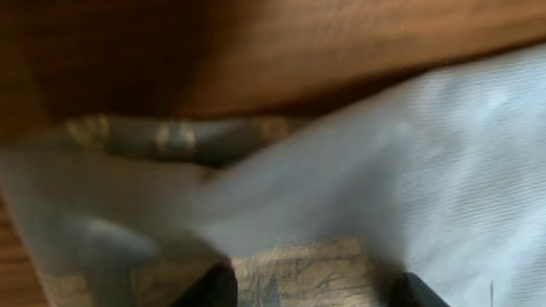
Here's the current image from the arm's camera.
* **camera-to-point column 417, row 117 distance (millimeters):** 100
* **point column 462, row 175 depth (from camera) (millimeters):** 105
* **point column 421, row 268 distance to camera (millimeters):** 116
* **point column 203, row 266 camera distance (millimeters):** 113
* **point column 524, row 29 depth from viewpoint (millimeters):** 98
